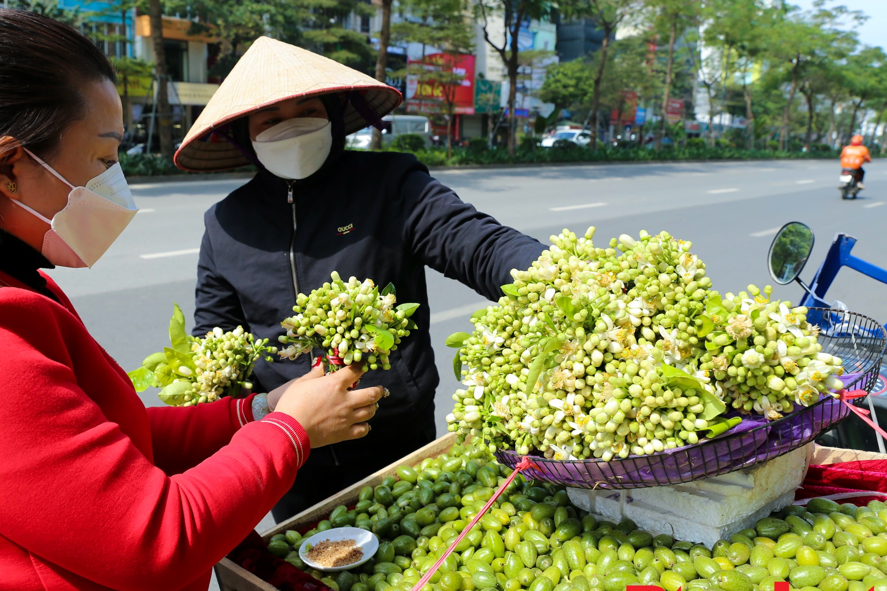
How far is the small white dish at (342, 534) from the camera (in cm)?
186.4
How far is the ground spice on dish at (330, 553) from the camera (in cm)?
180.5
